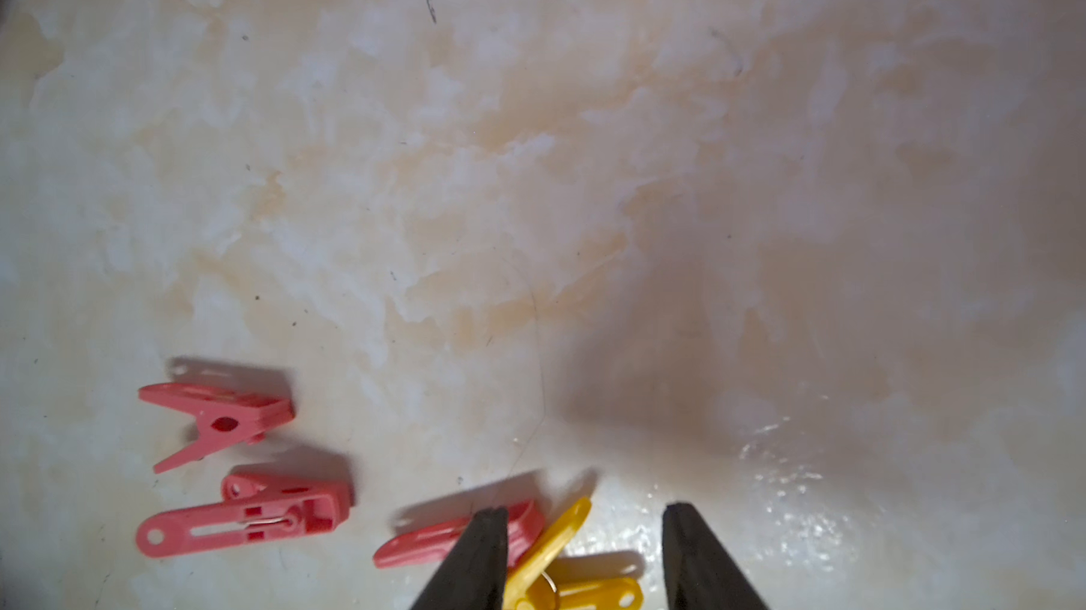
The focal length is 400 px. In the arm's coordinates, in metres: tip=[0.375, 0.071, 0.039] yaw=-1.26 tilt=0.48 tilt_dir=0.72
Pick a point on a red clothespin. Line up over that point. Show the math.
Red clothespin: pixel (270, 508)
Where the gripper would land: (615, 485)
Error right in the picture ≈ -0.110 m
Error up in the picture ≈ -0.011 m
Picture right, in the arm's axes = (cos(yaw), sin(yaw)) = (cos(-1.26), sin(-1.26)) = (0.306, -0.952)
Picture up, in the arm's axes = (-sin(yaw), cos(yaw)) = (0.952, 0.306)
Move = error right × picture right + error up × picture up = -0.110 × (0.306, -0.952) + (-0.011) × (0.952, 0.306) = (-0.044, 0.101) m
Goal = tip + move = (0.375, 0.071) + (-0.044, 0.101) = (0.331, 0.172) m
Length of the move = √((-0.044)² + 0.101²) = 0.110 m
Lined up to begin with (within 0.02 m)? 0.110 ≥ 0.02, so no
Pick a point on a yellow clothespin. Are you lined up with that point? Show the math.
Yellow clothespin: pixel (546, 608)
Where the gripper would land: (615, 485)
Error right in the picture ≈ -0.020 m
Error up in the picture ≈ -0.033 m
Picture right, in the arm's axes = (cos(yaw), sin(yaw)) = (cos(-1.26), sin(-1.26)) = (0.306, -0.952)
Picture up, in the arm's axes = (-sin(yaw), cos(yaw)) = (0.952, 0.306)
Move = error right × picture right + error up × picture up = -0.020 × (0.306, -0.952) + (-0.033) × (0.952, 0.306) = (-0.038, 0.009) m
Goal = tip + move = (0.375, 0.071) + (-0.038, 0.009) = (0.337, 0.080) m
Length of the move = √((-0.038)² + 0.009²) = 0.039 m
Lined up (within 0.02 m)? 0.039 ≥ 0.02, so no
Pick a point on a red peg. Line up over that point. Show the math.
Red peg: pixel (422, 546)
Where the gripper would land: (615, 485)
Error right in the picture ≈ -0.060 m
Error up in the picture ≈ -0.021 m
Picture right, in the arm's axes = (cos(yaw), sin(yaw)) = (cos(-1.26), sin(-1.26)) = (0.306, -0.952)
Picture up, in the arm's axes = (-sin(yaw), cos(yaw)) = (0.952, 0.306)
Move = error right × picture right + error up × picture up = -0.060 × (0.306, -0.952) + (-0.021) × (0.952, 0.306) = (-0.038, 0.051) m
Goal = tip + move = (0.375, 0.071) + (-0.038, 0.051) = (0.337, 0.122) m
Length of the move = √((-0.038)² + 0.051²) = 0.064 m
Lined up to begin with (within 0.02 m)? 0.064 ≥ 0.02, so no
